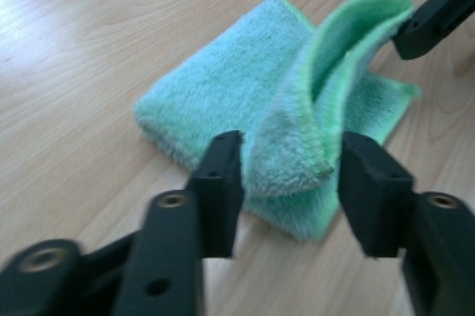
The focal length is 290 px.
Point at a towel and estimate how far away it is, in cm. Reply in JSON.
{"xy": [224, 86], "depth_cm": 15.7}
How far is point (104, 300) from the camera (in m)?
0.060
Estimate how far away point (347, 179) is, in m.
0.092
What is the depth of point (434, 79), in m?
0.211
